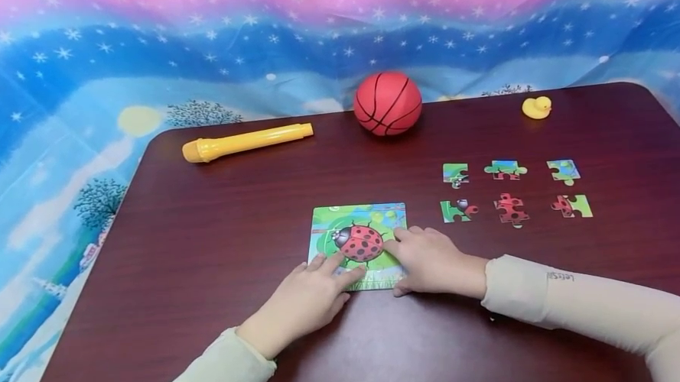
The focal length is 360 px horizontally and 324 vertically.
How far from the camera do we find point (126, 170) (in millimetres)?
711

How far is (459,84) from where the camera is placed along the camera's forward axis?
0.660m

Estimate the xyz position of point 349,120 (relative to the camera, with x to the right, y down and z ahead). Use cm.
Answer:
(2.1, -15.9, 71.5)

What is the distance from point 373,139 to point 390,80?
0.129 metres

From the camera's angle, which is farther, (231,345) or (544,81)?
(544,81)

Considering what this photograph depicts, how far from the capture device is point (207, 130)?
0.771 m

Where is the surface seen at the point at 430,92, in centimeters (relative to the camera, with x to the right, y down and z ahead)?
(18.0, -21.8, 68.4)

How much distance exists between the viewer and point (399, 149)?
648 mm

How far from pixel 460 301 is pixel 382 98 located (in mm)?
362

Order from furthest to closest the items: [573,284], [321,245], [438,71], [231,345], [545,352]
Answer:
[438,71] > [321,245] > [545,352] > [231,345] > [573,284]

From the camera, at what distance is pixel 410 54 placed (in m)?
0.607

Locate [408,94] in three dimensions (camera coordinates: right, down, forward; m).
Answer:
(0.115, -0.180, 0.580)

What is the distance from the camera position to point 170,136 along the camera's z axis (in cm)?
77.4

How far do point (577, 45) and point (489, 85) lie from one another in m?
0.170

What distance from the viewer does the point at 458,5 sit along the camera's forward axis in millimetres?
488

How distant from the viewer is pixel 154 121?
75.3 cm

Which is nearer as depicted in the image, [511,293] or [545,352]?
[511,293]

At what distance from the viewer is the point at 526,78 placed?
663 mm

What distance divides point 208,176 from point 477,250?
0.494m

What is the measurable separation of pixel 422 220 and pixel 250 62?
1.352ft

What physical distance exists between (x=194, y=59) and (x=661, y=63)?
82.4cm

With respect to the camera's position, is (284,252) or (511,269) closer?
(511,269)

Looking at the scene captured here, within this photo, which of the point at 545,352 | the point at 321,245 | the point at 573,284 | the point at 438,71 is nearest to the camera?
the point at 573,284
